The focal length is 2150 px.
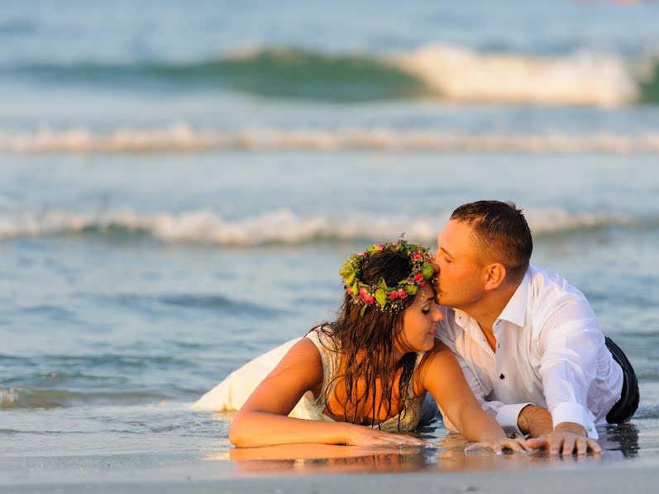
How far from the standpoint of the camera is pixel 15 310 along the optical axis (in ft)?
48.4

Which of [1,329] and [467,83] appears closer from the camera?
[1,329]

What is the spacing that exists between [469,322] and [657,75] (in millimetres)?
36073

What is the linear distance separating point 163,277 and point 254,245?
2.38 metres

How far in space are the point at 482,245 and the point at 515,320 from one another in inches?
13.7

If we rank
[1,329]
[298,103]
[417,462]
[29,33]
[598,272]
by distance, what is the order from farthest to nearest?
[29,33] → [298,103] → [598,272] → [1,329] → [417,462]

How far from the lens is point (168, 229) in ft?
65.8

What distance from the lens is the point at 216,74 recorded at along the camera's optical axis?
44.4m

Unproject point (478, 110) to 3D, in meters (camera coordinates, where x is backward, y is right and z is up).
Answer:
(-37.08, 2.57, 2.36)

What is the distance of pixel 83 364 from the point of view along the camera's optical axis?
12691 mm

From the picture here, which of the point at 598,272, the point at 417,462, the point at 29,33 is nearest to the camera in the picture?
the point at 417,462

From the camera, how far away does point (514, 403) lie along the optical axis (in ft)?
31.0

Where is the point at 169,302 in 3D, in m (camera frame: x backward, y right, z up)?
(-15.45, -1.15, -0.40)

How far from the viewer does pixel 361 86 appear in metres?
44.5

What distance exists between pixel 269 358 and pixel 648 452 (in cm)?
278

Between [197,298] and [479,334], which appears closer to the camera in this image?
[479,334]

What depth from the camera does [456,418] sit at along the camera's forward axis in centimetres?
875

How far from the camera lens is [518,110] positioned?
36.6 meters

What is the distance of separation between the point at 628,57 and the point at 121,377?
34216mm

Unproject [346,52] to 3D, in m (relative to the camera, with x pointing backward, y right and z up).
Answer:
(-47.78, 0.37, 4.33)

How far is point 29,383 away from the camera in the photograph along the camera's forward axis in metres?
11.9

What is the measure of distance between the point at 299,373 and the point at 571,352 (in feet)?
3.67

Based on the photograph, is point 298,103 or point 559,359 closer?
point 559,359
